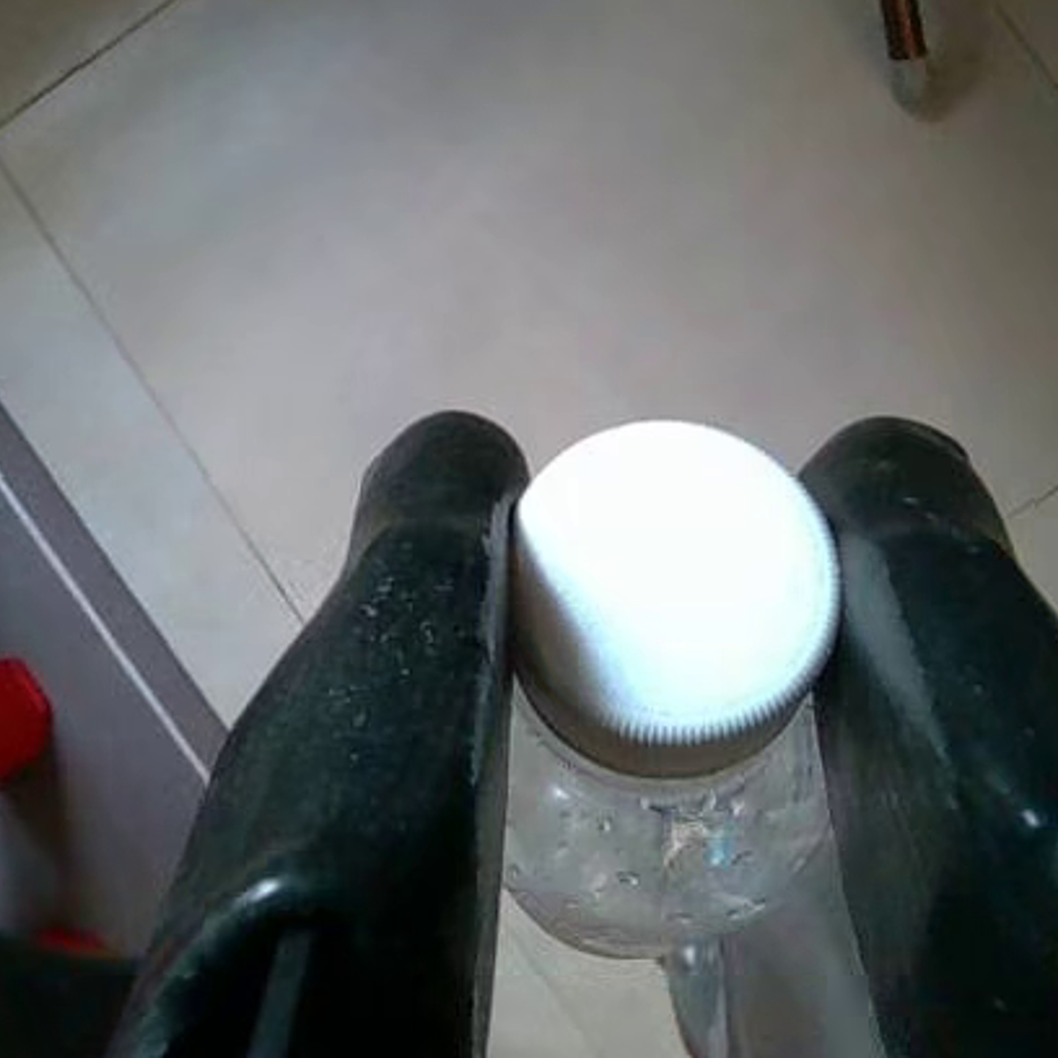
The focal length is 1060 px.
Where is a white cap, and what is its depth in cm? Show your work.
Location: (672, 553)
Edge pixels: (671, 774), (680, 424)
Size in pixels = sqrt((680 - 671)**2 + (774 - 424)**2) = 350 px
True size ~ 2.8 cm
Distance = focal length * true size / size in pixels = 1060 * 2.8 / 350 = 8.5 cm
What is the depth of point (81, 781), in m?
0.680
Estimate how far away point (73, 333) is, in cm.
67.9
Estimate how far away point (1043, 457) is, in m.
0.655
